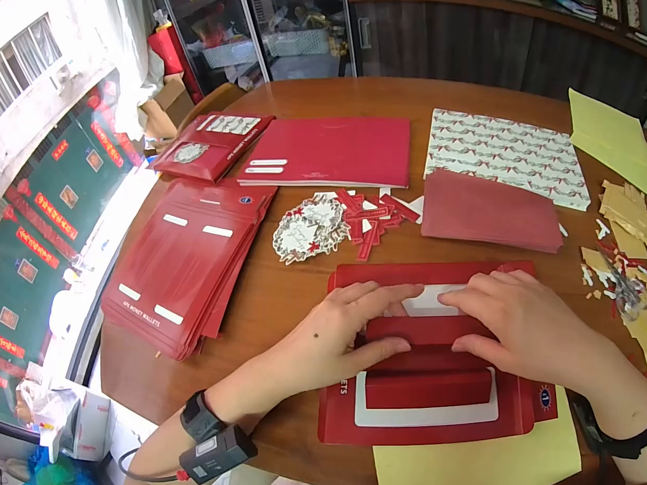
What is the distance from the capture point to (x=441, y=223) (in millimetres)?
379

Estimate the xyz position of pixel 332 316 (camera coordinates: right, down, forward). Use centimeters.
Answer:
(0.7, 6.4, 27.4)

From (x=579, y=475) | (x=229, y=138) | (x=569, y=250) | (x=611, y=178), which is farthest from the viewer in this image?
(x=229, y=138)

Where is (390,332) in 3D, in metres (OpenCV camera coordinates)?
(0.067, 0.091, 0.312)

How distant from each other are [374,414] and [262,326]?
0.161 meters

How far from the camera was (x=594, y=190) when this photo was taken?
36.9 cm

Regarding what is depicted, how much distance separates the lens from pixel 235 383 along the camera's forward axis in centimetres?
26.8

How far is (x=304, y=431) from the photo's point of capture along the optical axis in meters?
0.289

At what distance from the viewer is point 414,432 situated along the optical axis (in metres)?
0.264

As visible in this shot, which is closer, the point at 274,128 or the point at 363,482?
the point at 363,482

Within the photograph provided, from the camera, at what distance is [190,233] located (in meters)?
0.447

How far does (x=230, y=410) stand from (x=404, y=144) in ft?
1.441

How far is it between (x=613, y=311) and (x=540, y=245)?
0.448 feet

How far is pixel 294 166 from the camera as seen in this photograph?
0.485 meters

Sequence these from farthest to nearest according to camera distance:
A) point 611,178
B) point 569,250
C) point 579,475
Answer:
point 611,178, point 569,250, point 579,475

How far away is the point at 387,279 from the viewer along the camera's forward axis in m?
0.364

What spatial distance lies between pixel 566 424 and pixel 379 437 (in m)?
0.204

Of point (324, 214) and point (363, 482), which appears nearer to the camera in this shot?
point (363, 482)

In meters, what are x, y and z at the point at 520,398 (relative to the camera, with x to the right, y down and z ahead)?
(0.194, 0.157, 0.251)

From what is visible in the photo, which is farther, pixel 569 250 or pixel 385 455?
pixel 569 250

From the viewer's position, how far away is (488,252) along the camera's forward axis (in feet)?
1.176

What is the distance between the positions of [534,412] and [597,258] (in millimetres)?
229

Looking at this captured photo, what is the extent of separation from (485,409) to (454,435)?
4.2 centimetres
